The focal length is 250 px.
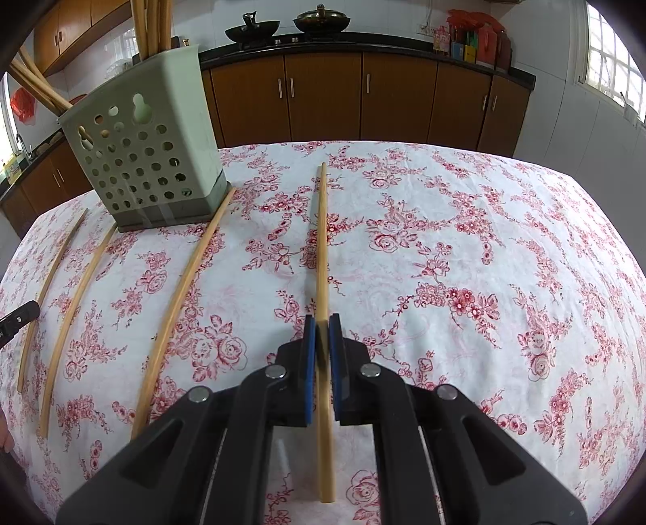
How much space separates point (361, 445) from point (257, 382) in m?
0.061

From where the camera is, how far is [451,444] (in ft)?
0.154

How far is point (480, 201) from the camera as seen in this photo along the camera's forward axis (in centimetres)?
20.4

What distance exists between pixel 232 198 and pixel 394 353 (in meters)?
0.182

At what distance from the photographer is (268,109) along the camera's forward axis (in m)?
1.063

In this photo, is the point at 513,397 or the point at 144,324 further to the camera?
the point at 144,324

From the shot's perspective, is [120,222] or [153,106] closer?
[153,106]

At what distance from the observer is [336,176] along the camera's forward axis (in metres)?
0.227

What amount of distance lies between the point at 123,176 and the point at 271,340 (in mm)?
179

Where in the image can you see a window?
[614,73]

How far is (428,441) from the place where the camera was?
0.059 metres

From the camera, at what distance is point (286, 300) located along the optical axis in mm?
141

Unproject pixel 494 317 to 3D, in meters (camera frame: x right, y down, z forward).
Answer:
(0.108, 0.034, 0.125)

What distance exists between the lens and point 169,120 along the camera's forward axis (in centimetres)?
11.9

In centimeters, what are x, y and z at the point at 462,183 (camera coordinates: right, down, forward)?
(15.1, -8.6, 22.5)

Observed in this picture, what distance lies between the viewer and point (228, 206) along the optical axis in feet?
0.660

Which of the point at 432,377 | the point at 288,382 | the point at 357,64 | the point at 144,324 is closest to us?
the point at 288,382

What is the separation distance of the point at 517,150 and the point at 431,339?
1.874 metres
